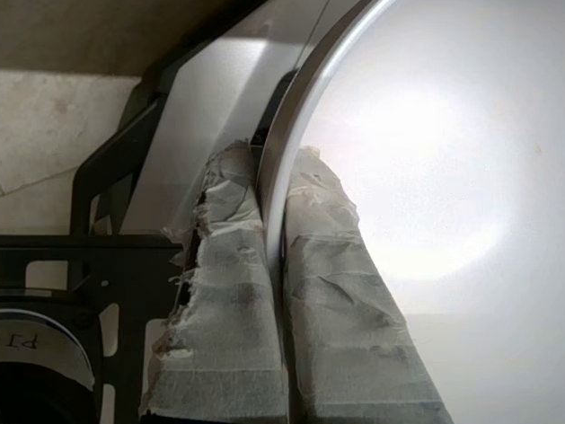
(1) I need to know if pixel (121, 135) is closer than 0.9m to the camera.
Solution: Yep.
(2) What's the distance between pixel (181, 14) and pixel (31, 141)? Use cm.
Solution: I'd say 24.7cm.
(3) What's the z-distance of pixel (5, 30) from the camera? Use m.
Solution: Roughly 0.650m.
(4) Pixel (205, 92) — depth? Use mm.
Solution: 509mm from the camera.
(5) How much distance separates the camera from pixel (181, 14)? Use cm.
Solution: Pixel (181, 14) sits about 71.5cm away.
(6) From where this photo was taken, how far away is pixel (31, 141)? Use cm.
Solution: Close to 70.6cm.
